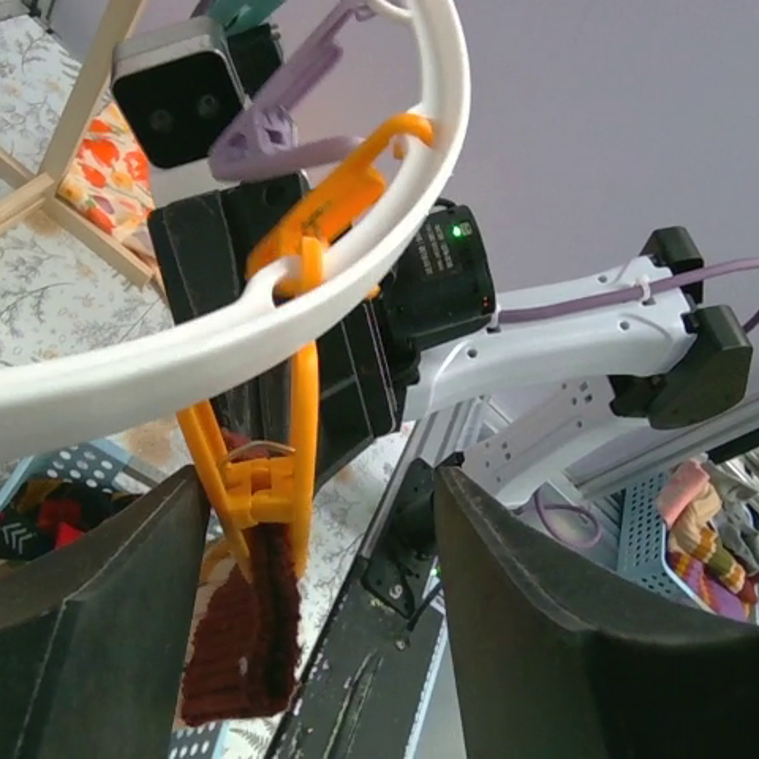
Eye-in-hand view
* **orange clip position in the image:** (266, 475)
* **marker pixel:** not in the image
